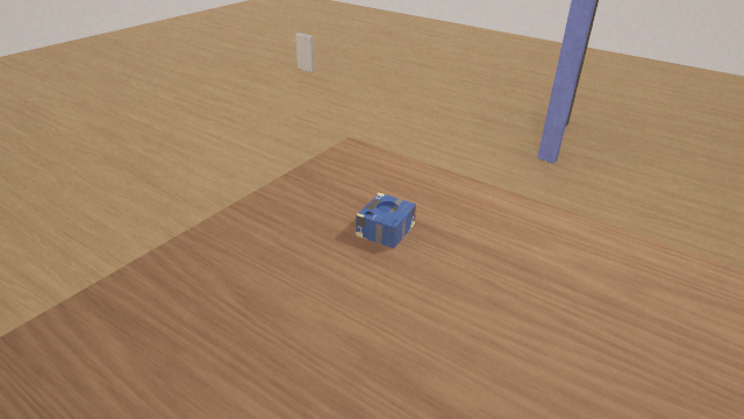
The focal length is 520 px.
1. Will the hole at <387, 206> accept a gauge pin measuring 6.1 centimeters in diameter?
No
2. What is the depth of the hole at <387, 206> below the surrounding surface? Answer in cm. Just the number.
0.8
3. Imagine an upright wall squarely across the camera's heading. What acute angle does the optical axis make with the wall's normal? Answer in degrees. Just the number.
34
